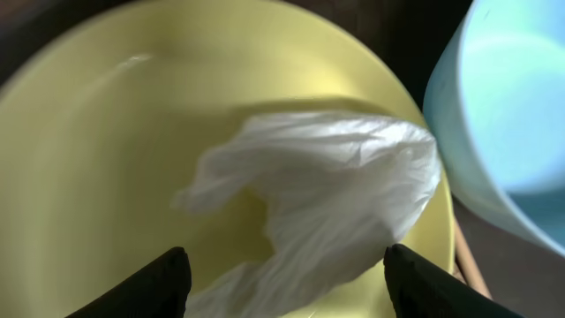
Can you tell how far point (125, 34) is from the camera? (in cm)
Roughly 11.9 centimetres.
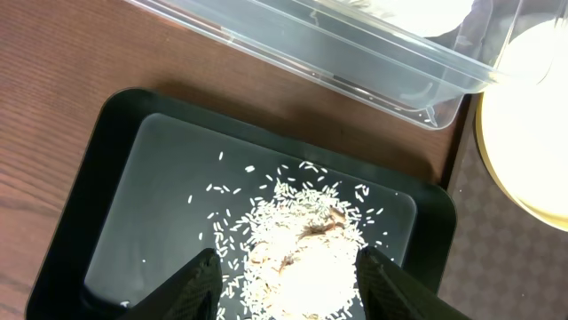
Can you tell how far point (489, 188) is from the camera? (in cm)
Roughly 25.3 centimetres.
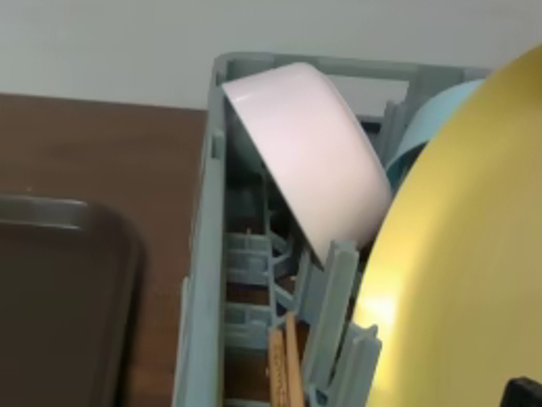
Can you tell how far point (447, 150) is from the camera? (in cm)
Roughly 29.9 centimetres.
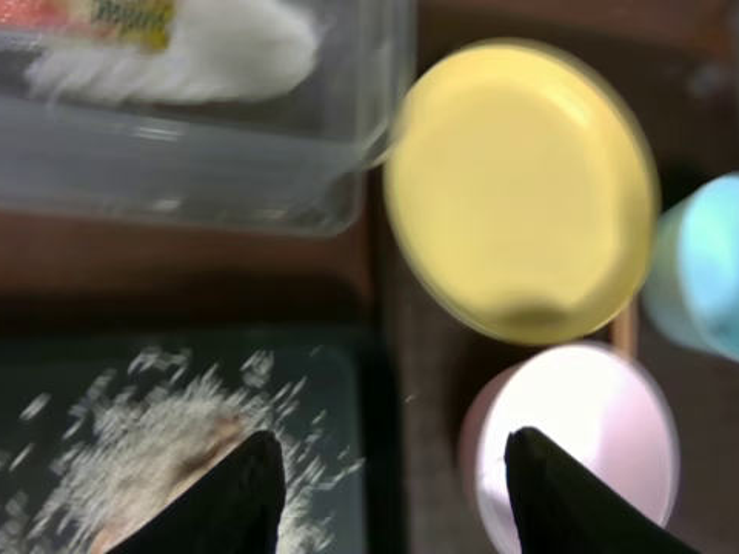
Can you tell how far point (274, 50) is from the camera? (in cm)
Roughly 24.9 centimetres.
